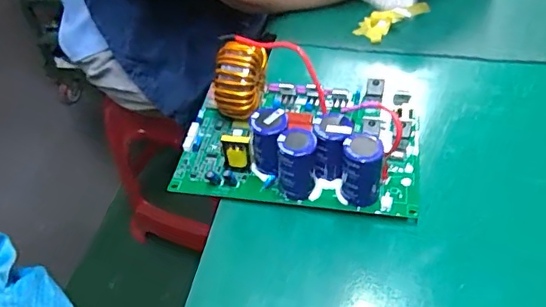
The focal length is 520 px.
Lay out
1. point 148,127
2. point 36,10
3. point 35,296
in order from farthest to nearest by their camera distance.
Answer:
point 36,10 → point 148,127 → point 35,296

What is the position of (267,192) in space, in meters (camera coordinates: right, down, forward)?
(-0.005, 0.031, 0.410)

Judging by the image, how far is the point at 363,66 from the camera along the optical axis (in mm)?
525

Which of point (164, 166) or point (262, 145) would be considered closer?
point (262, 145)

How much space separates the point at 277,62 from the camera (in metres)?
0.521

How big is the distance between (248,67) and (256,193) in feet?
0.350

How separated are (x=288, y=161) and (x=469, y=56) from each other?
258mm

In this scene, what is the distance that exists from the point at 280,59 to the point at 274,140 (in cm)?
16.2

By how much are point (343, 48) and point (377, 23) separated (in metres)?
0.048

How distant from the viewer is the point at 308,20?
588mm

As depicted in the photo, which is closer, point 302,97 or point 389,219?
point 389,219

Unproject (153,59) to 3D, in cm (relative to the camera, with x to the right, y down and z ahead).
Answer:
(-16.5, -12.9, 71.9)

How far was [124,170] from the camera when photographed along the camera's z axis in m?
1.097

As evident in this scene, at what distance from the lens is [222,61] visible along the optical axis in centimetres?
43.9

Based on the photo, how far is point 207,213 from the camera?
3.475ft

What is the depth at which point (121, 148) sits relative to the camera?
42.96 inches

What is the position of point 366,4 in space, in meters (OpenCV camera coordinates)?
(0.106, -0.170, 0.597)

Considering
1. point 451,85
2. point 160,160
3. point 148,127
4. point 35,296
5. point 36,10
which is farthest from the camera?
point 36,10

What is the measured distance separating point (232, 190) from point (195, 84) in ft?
1.110

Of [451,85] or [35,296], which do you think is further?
[451,85]

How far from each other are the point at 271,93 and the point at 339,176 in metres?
0.130

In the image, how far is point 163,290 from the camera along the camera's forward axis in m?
1.187

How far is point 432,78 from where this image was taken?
50.4 centimetres
